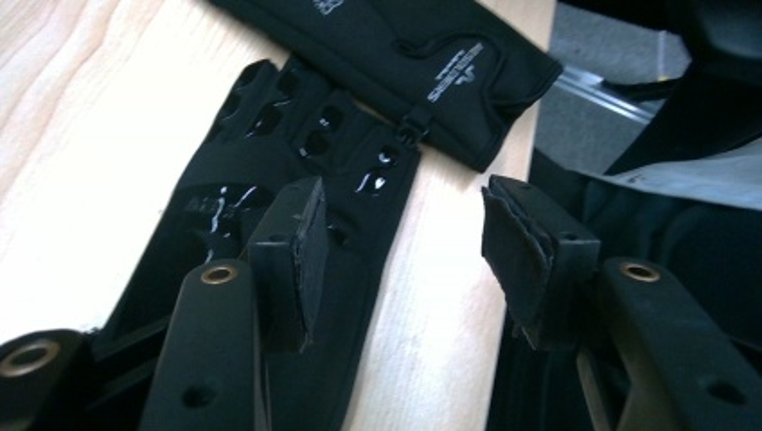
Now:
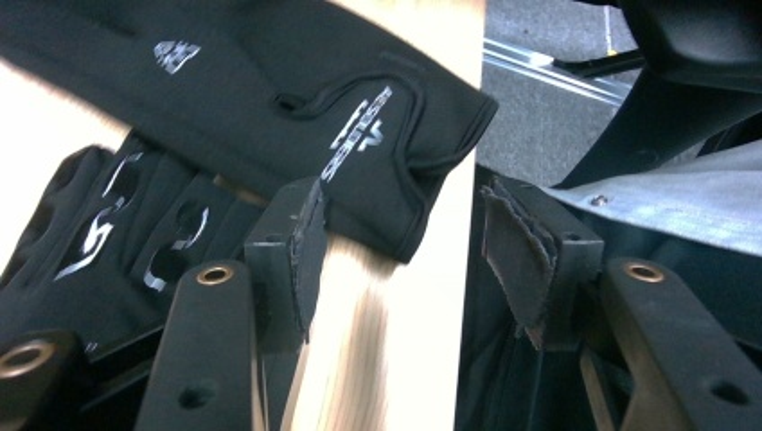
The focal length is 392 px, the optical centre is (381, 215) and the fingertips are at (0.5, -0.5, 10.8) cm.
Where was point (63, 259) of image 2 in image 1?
[250, 128]
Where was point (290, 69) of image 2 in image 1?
[407, 23]
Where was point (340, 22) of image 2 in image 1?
out of view
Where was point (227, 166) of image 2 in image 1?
[358, 83]
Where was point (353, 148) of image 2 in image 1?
[452, 81]
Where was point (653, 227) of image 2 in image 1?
[683, 196]
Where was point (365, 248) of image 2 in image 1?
[451, 160]
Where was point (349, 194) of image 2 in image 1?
[447, 114]
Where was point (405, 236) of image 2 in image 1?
[485, 149]
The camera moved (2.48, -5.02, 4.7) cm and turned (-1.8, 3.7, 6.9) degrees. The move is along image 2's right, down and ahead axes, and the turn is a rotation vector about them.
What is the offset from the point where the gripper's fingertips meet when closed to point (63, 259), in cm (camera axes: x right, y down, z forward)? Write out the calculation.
Same point in image 1: (250, 128)
Lens distortion: small
Corrected for the turn = (250, 128) rotated by (1.8, -3.7, -6.9) degrees = (210, 131)
Shift in x = 210 − 63 = 147 px
Pixels from centre = 210 − 381 = -171 px
Depth = (focal length × move right − pixels from centre × move ahead) / shift = (392 × 2.48 − (-171) × 4.7) / 147 = (972.16 − (-803.7)) / 147 = 1775.86 / 147 = 12.1 cm
Right of the camera = (x − centre x) × depth / focal length = (63 − 381) × 12.1 / 392 = -9.8 cm
Down from the camera = (y − centre y) × depth / focal length = (259 − 215) × 12.1 / 392 = 1.4 cm
Offset = (right, down, depth) − fingertips = (-9.8, 1.4, 12.1) − (0.5, -0.5, 10.8) = (-10.3, 1.9, 1.3) cm
Would the fingertips close on that exact spot? no
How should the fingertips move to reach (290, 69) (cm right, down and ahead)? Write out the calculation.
Same point in image 1: (407, 23)
Lens distortion: small
Corrected for the turn = (407, 23) rotated by (1.8, -3.7, -6.9) degrees = (358, 7)
Shift in x = 358 − 290 = 68 px
Pixels from centre = 358 − 381 = -23 px
Depth = (focal length × move right − pixels from centre × move ahead) / shift = (392 × 2.48 − (-23) × 4.7) / 68 = (972.16 − (-108.1)) / 68 = 1080.26 / 68 = 15.9 cm
Right of the camera = (x − centre x) × depth / focal length = (290 − 381) × 15.9 / 392 = -3.7 cm
Down from the camera = (y − centre y) × depth / focal length = (69 − 215) × 15.9 / 392 = -5.9 cm
Offset = (right, down, depth) − fingertips = (-3.7, -5.9, 15.9) − (0.5, -0.5, 10.8) = (-4.2, -5.4, 5.1) cm
Would the fingertips close on that exact spot? no
